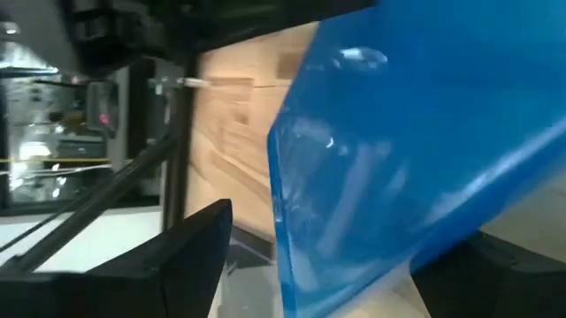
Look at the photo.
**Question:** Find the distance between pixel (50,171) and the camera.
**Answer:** 287.7 cm

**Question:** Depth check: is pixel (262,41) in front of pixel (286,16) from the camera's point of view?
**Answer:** Nope

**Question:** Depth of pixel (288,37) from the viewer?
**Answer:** 21.7 cm

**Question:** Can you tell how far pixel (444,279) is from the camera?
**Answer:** 7.8 cm

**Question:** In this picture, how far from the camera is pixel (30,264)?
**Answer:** 35.5 cm

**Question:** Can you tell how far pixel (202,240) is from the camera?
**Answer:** 7.6 cm

